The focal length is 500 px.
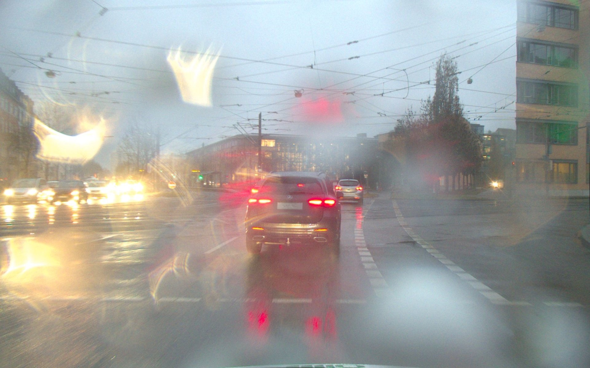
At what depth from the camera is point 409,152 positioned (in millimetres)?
45502

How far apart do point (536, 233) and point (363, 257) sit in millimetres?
7799

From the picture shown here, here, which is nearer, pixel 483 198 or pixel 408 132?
pixel 483 198

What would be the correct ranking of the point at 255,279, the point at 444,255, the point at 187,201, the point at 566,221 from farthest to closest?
1. the point at 187,201
2. the point at 566,221
3. the point at 444,255
4. the point at 255,279

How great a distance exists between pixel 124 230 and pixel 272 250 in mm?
6668

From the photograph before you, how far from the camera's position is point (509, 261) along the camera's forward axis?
9.41 metres

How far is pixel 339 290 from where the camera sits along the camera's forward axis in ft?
28.1

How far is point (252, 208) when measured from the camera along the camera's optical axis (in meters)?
8.78

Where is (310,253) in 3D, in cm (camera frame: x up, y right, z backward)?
(-121, 18, -872)

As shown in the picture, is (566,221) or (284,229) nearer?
(284,229)

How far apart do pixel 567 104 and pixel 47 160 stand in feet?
185

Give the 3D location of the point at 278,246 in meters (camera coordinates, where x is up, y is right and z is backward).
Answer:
(-1.11, -0.37, -8.82)

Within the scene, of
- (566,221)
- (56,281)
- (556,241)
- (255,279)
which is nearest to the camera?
(56,281)

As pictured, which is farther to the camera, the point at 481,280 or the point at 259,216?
the point at 259,216

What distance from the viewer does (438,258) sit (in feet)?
31.0

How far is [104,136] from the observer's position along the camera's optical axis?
164 feet

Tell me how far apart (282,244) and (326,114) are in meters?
2.35

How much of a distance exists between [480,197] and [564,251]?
31.5 metres

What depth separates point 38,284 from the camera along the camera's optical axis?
22.3ft

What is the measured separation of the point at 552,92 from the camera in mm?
47015

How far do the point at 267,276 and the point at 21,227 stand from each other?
10.2 metres

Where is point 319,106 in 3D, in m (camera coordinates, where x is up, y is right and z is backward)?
(1.26, 0.34, -8.82)

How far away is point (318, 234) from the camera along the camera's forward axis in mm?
8697
